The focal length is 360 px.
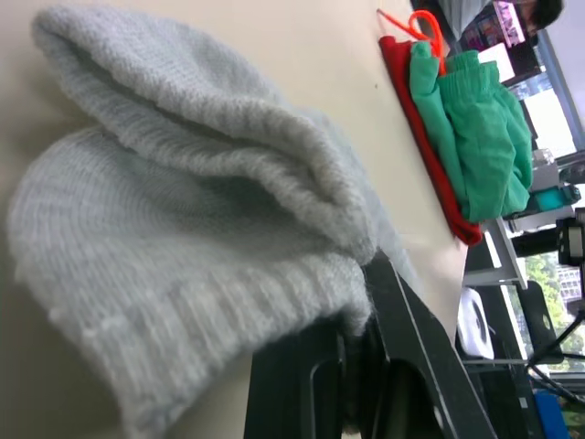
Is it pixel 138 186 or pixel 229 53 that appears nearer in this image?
pixel 138 186

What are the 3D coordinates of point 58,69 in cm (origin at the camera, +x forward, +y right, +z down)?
(7.5, -5.0, -3.2)

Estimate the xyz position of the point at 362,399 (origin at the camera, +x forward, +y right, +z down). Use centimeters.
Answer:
(6.6, 1.3, 3.3)

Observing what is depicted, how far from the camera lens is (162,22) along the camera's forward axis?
9.2 centimetres

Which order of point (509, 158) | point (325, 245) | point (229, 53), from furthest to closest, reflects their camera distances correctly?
point (509, 158)
point (229, 53)
point (325, 245)

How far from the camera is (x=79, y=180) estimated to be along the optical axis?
0.231 feet

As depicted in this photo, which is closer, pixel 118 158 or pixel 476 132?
pixel 118 158

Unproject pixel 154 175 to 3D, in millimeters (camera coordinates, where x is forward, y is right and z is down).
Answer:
(79, -31, -10)

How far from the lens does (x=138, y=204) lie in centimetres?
7.6

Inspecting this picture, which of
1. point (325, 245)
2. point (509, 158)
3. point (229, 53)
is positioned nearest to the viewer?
point (325, 245)

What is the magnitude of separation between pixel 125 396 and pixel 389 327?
53 mm

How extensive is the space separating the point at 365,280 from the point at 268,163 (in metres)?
0.028

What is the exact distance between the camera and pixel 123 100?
0.250 ft

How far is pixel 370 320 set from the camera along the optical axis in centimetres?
6.3

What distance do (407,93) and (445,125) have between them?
48 mm

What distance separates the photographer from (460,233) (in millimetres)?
360

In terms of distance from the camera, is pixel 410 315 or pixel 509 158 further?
pixel 509 158

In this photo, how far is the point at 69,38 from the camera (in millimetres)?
73

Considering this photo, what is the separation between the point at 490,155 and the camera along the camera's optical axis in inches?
13.46

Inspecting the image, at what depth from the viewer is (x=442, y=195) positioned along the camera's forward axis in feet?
1.149

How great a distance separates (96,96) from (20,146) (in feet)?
0.058

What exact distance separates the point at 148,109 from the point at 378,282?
0.196 ft
